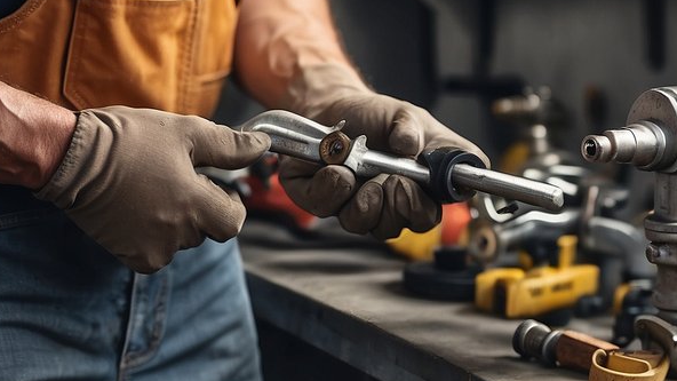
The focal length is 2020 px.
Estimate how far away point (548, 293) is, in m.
1.923
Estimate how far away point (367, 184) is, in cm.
178.5
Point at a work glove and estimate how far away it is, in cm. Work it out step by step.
Location: (151, 183)
Edges: (37, 191), (268, 147)
Size in the image = √((268 - 37)² + (191 - 147)²) = 235 px
Actual size ≈ 19.2 cm
Distance = focal length × actual size / size in the image = 2020 × 19.2 / 235 = 165.0 cm
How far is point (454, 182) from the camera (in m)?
1.718
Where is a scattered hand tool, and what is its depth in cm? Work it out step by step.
Location: (427, 169)
Edges: (244, 125), (563, 203)
Size in the image = √((563 - 244)² + (203 - 125)²) = 328 px
Actual size ≈ 28.0 cm
Distance = focal length × actual size / size in the image = 2020 × 28.0 / 328 = 172.4 cm
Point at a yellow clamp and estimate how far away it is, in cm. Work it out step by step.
Location: (536, 286)
Edges: (476, 301), (599, 269)
Size in the image = √((599 - 476)² + (301 - 269)²) = 127 px
Actual size ≈ 12.2 cm
Distance = focal length × actual size / size in the image = 2020 × 12.2 / 127 = 194.0 cm
